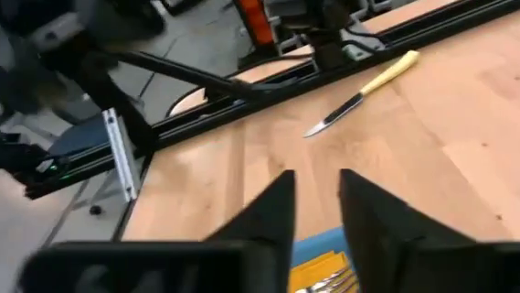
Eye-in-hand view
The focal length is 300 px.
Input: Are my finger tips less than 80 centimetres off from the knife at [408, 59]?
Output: Yep.
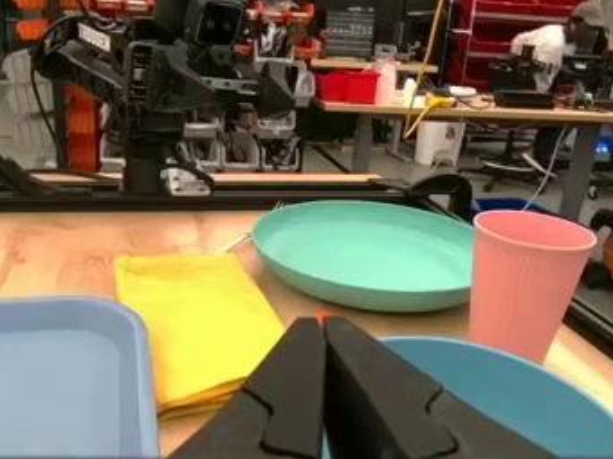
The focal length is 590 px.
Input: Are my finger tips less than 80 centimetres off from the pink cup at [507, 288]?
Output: Yep.
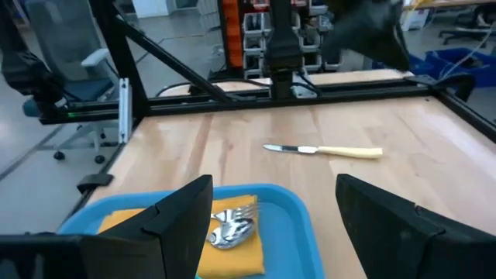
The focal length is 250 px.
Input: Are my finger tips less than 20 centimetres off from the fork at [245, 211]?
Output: Nope.
